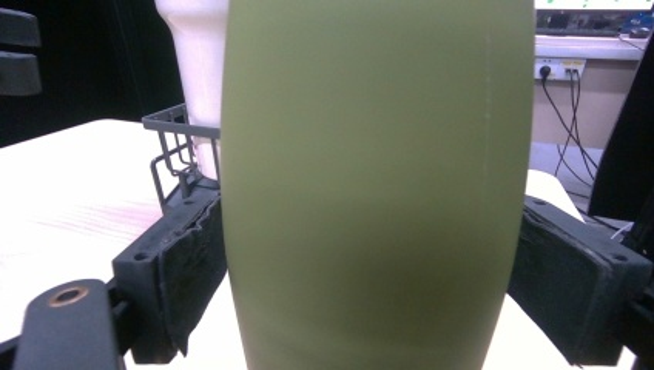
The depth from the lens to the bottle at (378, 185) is 5.1 cm.
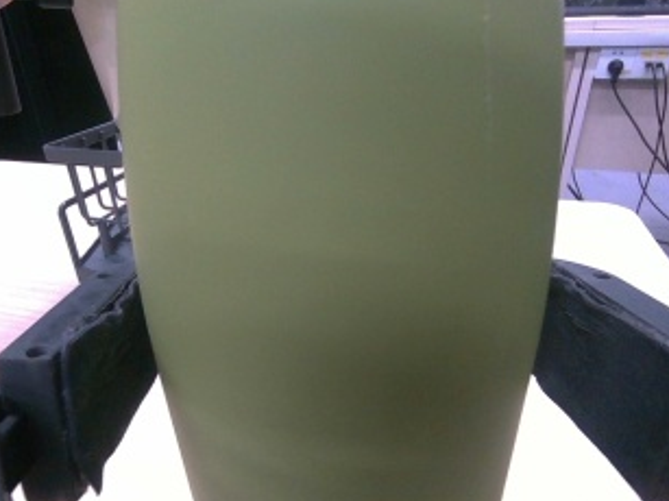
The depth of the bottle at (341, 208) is 5.0 cm.
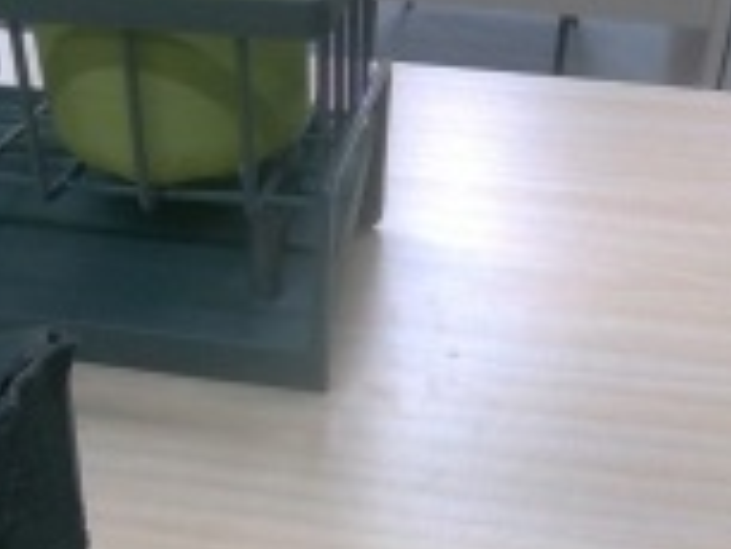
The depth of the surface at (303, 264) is 28.5 cm.
